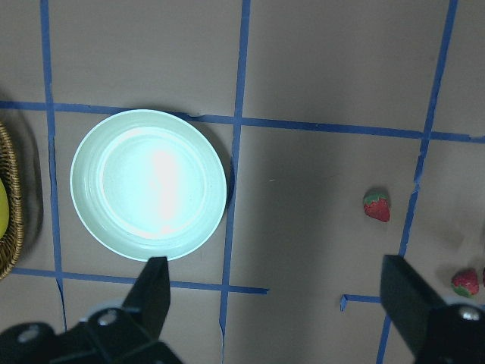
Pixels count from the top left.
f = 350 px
<question>Wrist camera view: which way, up or down, to aim the gripper at the strawberry at (x=465, y=280)?</question>
<answer>down</answer>
<question>Which way must you shift to be aligned with the strawberry at (x=465, y=280): left or right?</question>
<answer>right</answer>
<question>What's the along-axis gap between the gripper tips and the strawberry at (x=465, y=280)?</question>
<answer>0.298m</answer>
